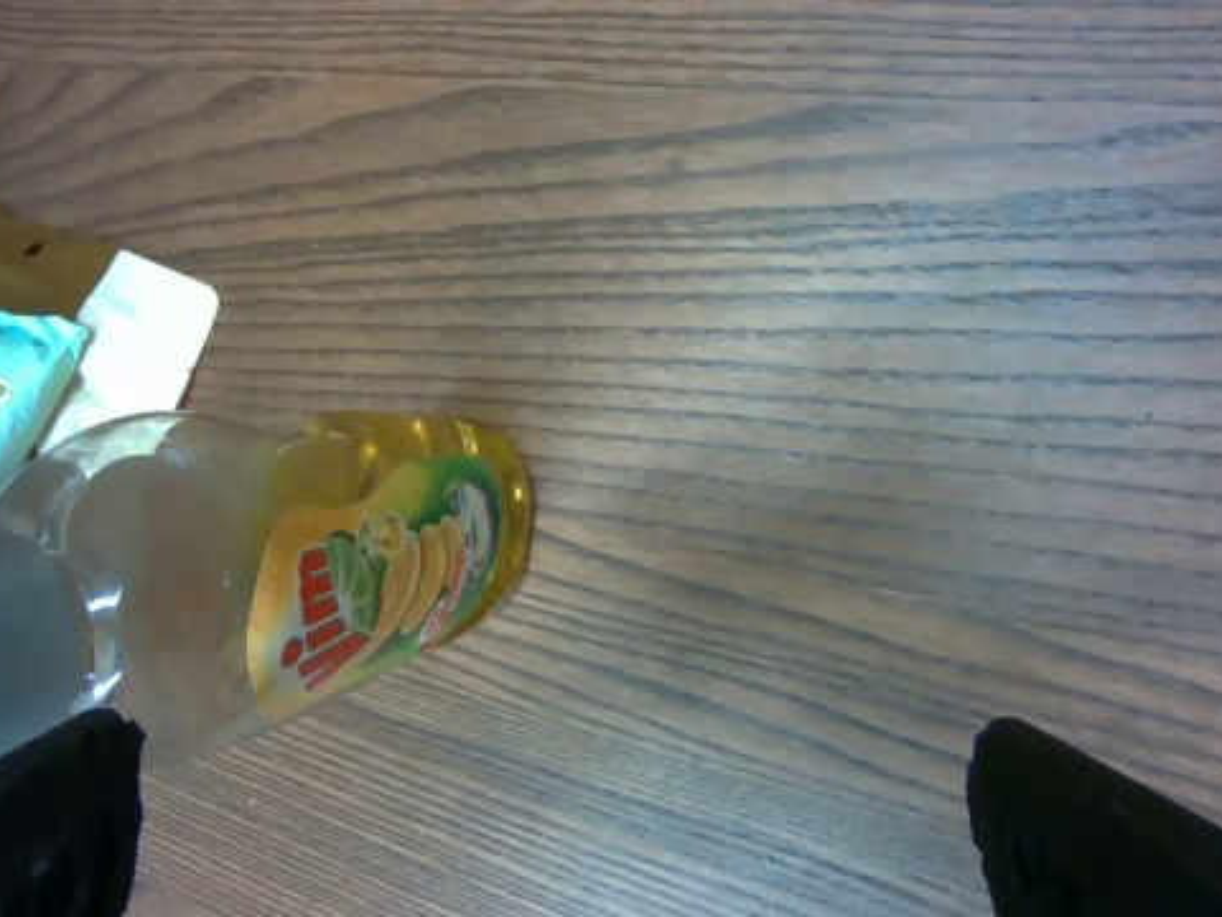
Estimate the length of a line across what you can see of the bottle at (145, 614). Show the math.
Physical span ≈ 5.6 cm
Opposite edges: (113, 420), (170, 762)
Span in pixels = √((170 − 113)² + (762 − 420)²) = 347 px
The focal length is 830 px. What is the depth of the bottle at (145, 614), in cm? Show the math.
Distance from the camera = focal length × physical span / span in pixels = 830 × 5.6 / 347 = 13.4 cm
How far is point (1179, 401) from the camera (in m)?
0.185
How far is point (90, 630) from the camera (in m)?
0.113
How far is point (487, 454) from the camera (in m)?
0.224
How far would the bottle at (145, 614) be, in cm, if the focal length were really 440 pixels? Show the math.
Distance from the camera = focal length × physical span / span in pixels = 440 × 5.6 / 347 = 7.1 cm
